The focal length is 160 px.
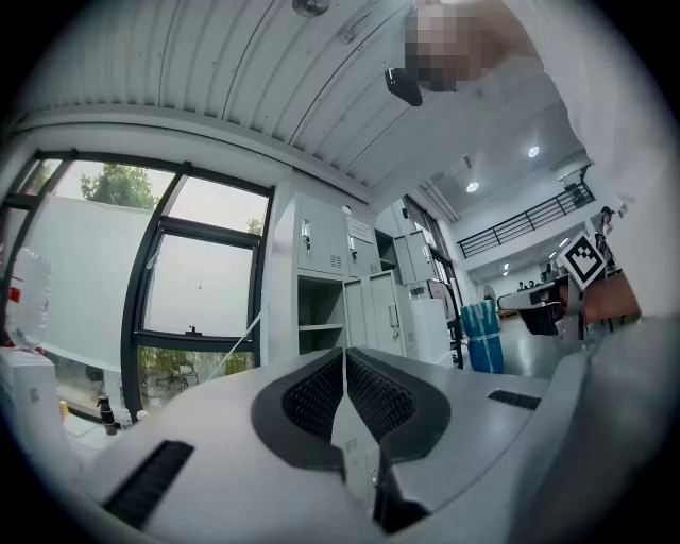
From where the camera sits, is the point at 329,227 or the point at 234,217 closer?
the point at 329,227

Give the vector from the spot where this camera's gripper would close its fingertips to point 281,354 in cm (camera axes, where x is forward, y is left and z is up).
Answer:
(52.0, 27.0, -30.9)

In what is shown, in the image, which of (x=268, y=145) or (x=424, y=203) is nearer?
(x=268, y=145)

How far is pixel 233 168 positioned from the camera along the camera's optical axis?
4.050 ft

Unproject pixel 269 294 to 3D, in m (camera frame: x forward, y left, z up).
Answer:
(0.908, 0.430, -0.141)

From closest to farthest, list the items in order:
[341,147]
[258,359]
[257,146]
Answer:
[258,359], [257,146], [341,147]

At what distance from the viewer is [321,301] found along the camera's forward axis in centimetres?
97.3

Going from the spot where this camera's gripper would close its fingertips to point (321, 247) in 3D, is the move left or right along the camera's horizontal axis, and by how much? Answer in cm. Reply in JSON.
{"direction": "left", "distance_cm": 10.7}

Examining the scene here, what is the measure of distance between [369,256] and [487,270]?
19.825ft

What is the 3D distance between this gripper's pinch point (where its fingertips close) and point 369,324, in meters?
0.608

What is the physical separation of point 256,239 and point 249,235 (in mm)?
74

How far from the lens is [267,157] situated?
1.295m

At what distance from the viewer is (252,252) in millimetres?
1249

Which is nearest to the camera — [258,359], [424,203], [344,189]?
[258,359]

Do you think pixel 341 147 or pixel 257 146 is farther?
pixel 341 147

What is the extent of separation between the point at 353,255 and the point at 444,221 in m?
6.150

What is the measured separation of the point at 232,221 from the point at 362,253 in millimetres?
1180

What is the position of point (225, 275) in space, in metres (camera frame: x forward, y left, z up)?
(1.065, 0.874, -0.034)

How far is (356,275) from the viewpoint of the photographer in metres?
0.876

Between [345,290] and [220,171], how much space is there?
1.692m

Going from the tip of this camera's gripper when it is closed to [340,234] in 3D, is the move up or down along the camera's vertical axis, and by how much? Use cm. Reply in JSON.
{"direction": "up", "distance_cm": 26.6}

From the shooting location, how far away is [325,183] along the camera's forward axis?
1767 millimetres

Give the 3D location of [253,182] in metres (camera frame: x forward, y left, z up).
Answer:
(1.444, 0.926, 0.942)

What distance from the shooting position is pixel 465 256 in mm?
4954

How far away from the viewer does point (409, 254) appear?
1.215 m

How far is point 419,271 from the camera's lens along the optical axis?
45.30 inches

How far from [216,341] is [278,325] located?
627 millimetres
